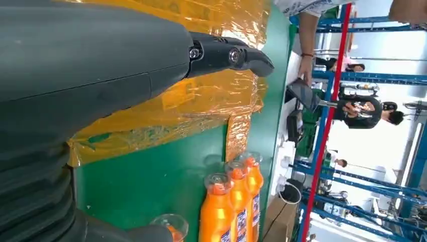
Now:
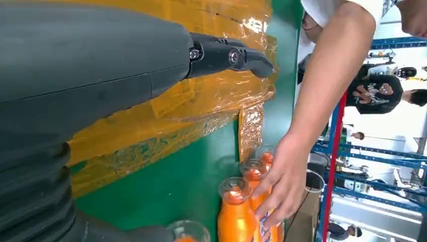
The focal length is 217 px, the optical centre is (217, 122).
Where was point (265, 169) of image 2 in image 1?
[247, 170]
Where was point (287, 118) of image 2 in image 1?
[272, 132]
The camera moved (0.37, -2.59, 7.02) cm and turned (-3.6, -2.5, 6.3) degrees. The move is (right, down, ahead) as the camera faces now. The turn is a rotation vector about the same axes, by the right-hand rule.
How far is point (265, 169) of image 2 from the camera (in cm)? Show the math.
Match in image 1: (247, 170)
Lens distortion: small
Without the rotation = (247, 170) rotated by (3.6, 2.5, -6.3) degrees = (261, 152)
Parallax in y = 152 - 169 = -17 px
Pixels from centre = 152 - 122 = 30 px
Depth = (focal length × move down - pixels from centre × move ahead) / parallax = (217 × (-2.59) - 30 × 7.02) / (-17) = (-562.03 - 210.6) / (-17) = -772.63 / (-17) = 45.4 cm
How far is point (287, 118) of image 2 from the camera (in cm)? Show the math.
Match in image 1: (272, 132)
Lens distortion: small
Without the rotation = (272, 132) rotated by (3.6, 2.5, -6.3) degrees = (282, 112)
Parallax in y = 112 - 118 = -6 px, too small to triangulate
Estimated depth ≈ 75.7 cm
